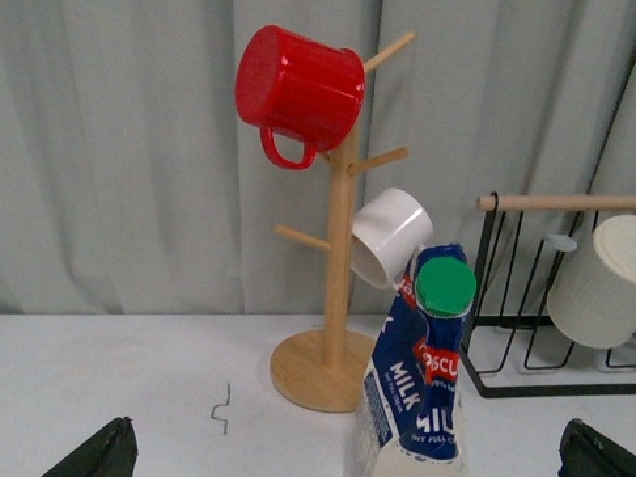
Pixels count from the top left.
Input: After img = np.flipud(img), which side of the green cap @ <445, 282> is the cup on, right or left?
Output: left
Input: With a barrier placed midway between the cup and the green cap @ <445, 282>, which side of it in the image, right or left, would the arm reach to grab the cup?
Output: left
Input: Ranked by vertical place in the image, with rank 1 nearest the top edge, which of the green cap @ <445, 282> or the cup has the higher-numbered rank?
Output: the green cap
